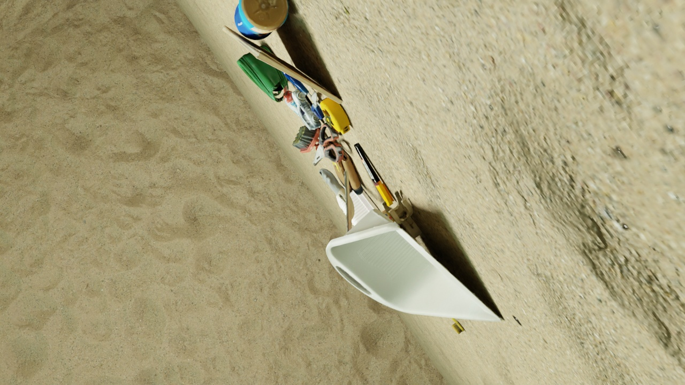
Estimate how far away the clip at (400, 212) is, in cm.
79.6
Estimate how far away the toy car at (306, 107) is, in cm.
100.3
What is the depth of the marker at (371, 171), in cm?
84.2
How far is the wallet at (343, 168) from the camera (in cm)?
104.4
